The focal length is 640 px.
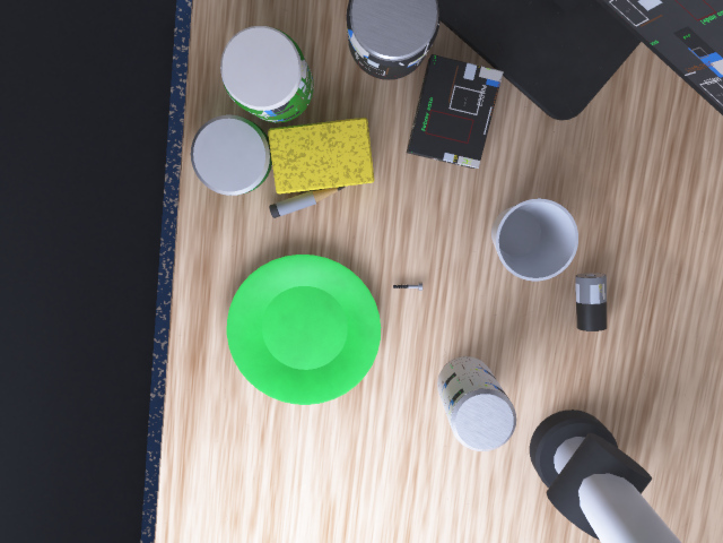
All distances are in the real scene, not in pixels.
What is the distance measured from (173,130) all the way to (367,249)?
827mm

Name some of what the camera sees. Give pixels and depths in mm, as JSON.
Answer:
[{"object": "cup", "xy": [536, 239], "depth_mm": 733}, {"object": "marker", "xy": [301, 201], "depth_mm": 714}, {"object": "battery", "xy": [591, 302], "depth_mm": 715}, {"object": "can", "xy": [231, 155], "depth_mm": 687}]

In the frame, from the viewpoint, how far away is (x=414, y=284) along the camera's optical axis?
0.739 m

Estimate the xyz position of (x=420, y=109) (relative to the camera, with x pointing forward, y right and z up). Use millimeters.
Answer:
(678, 62, 171)

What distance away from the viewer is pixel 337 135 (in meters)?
0.687

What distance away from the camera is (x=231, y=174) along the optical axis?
690 millimetres

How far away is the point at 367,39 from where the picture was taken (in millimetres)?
590

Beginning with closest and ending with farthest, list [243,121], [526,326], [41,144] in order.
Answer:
[243,121]
[526,326]
[41,144]

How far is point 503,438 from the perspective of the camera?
2.114ft

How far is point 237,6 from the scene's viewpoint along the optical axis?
697 millimetres

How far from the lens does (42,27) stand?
0.821 metres

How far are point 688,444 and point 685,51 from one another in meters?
0.466

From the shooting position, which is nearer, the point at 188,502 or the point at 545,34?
the point at 545,34

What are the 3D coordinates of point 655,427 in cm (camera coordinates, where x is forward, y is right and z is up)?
(77.1, 35.3, -18.6)

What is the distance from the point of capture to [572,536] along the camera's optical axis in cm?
79.3

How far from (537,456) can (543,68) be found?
43.5cm

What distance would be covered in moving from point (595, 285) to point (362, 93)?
33.4 cm
